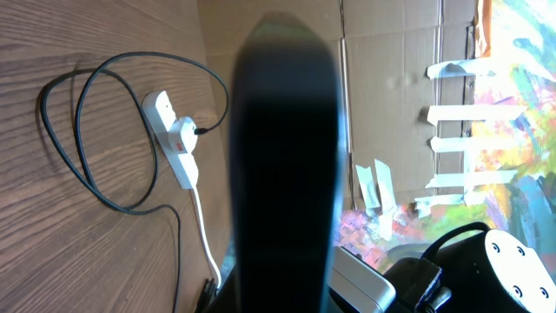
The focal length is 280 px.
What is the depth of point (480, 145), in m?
0.997
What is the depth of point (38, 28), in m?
0.275
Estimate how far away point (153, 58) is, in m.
0.516
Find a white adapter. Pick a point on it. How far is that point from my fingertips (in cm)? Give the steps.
Where the fingertips would meet: at (275, 257), depth ≈ 9.5 cm
White adapter: at (175, 130), depth ≈ 48.7 cm
Ahead = object depth - fingertip depth = 48.7 - 9.5 = 39.2 cm
Right of the fingertips ≈ -17.8 cm
Down from the fingertips ≈ -7.9 cm
Straight-line distance = √(ahead² + right² + down²) = √(39.2² + (-17.8)² + (-7.9)²) = 43.8 cm
